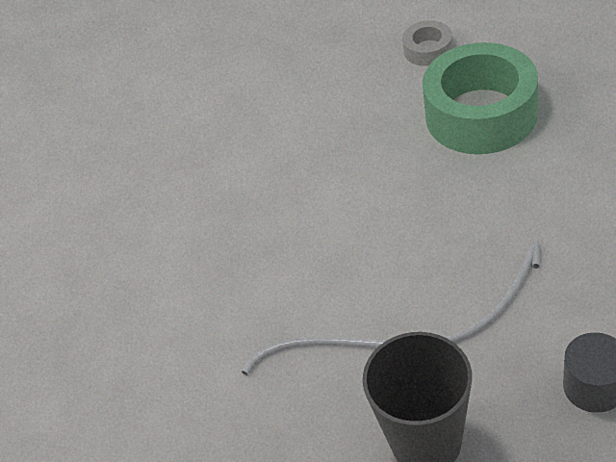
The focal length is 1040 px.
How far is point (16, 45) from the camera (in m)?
1.261
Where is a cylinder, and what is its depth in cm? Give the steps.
Pixel: (591, 372)
Edges: (589, 333), (589, 411)
Span in the image = 411 - 333 = 78 px
Physical span ≈ 6.1 cm
Distance from the camera = focal length · physical span / span in the image = 1040 · 6.1 / 78 = 81.3 cm
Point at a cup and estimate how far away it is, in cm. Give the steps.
Pixel: (420, 393)
Edges: (367, 397), (469, 397)
Span in the image = 469 - 367 = 102 px
Physical span ≈ 7.4 cm
Distance from the camera = focal length · physical span / span in the image = 1040 · 7.4 / 102 = 75.5 cm
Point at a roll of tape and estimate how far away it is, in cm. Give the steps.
Pixel: (423, 35)
Edges: (402, 45), (451, 41)
Span in the image = √((451 - 402)² + (45 - 41)²) = 49 px
Physical span ≈ 5.2 cm
Distance from the camera = focal length · physical span / span in the image = 1040 · 5.2 / 49 = 110.4 cm
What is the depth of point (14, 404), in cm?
91.2
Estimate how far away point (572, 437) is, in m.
0.807
